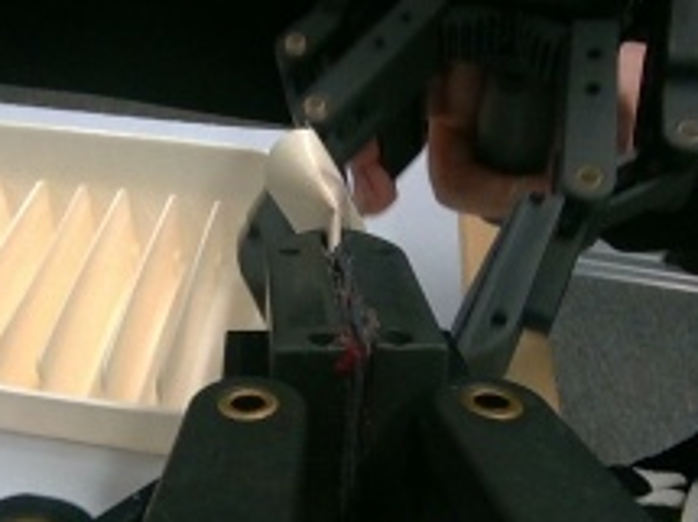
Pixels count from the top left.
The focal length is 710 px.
### Which is the far one, the spot at pixel (280, 426) or the spot at pixel (121, 192)?
spot at pixel (121, 192)

### Which is the far one, the spot at pixel (355, 306) or the spot at pixel (186, 53)?
spot at pixel (186, 53)

### Which is the far one, the spot at pixel (358, 286) or the spot at pixel (391, 98)?
spot at pixel (391, 98)

### What's the z-distance of the spot at pixel (4, 338) from the camera? (in centimetres) Just the number.
29.4

